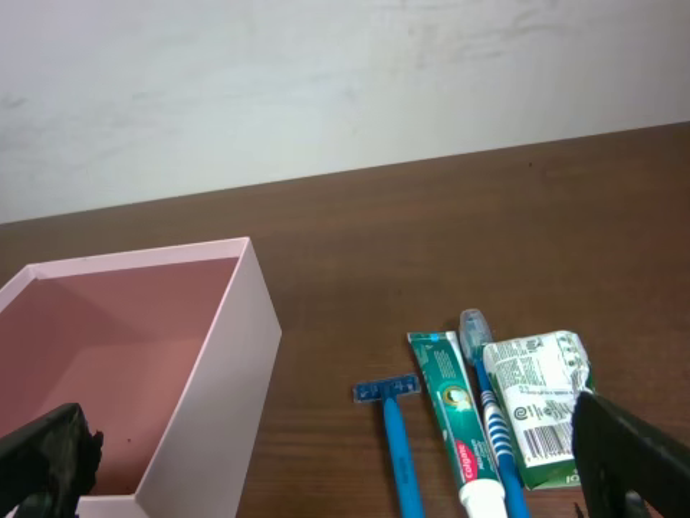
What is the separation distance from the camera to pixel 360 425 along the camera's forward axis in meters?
0.292

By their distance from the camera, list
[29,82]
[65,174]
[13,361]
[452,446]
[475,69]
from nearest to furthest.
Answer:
[452,446]
[13,361]
[475,69]
[29,82]
[65,174]

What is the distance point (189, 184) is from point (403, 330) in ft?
1.418

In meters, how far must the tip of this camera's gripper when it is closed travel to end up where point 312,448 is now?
0.206

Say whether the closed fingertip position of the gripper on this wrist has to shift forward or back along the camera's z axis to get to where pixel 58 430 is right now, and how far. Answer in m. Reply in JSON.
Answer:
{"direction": "back", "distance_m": 0.018}

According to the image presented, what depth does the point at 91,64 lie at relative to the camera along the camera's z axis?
56.8cm

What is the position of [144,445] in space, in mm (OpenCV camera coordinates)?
(-135, 126, 304)

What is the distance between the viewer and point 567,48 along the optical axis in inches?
20.77

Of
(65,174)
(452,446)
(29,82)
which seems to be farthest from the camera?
(65,174)

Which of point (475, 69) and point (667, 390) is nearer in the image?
point (667, 390)

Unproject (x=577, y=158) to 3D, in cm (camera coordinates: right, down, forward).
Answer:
(25.9, -11.2, 53.8)

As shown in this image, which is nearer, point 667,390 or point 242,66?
point 667,390

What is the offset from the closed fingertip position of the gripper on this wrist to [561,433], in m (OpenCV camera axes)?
(0.111, 0.050, 0.137)

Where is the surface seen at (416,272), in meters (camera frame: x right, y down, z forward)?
(0.061, 0.012, 0.414)

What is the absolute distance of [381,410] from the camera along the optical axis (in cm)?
29.8

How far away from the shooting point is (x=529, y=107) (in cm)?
56.6

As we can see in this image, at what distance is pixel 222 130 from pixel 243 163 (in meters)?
0.052

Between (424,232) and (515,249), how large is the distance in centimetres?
8.7

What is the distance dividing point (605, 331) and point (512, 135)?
1.093ft

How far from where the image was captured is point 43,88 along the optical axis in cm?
59.0

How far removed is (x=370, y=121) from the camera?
588 mm

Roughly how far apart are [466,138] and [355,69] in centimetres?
16.2

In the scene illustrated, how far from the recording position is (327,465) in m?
0.272

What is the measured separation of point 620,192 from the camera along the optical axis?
465 mm

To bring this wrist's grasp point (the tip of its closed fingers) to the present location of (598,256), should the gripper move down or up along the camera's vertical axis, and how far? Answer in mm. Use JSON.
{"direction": "up", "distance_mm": 36}

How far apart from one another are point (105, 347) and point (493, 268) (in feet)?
1.130

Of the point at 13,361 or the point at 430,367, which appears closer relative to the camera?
the point at 430,367
